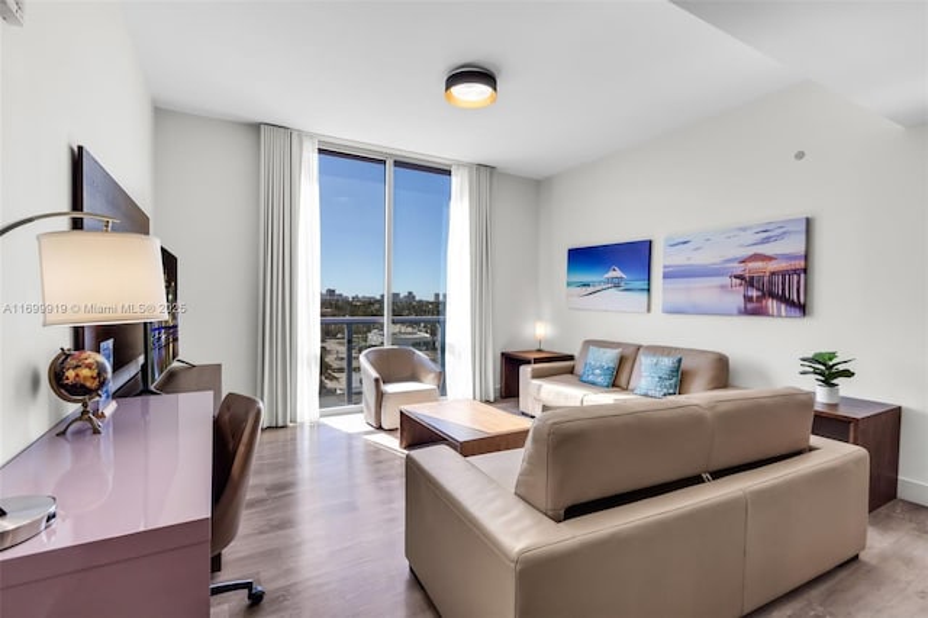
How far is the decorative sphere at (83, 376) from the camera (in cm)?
137.7
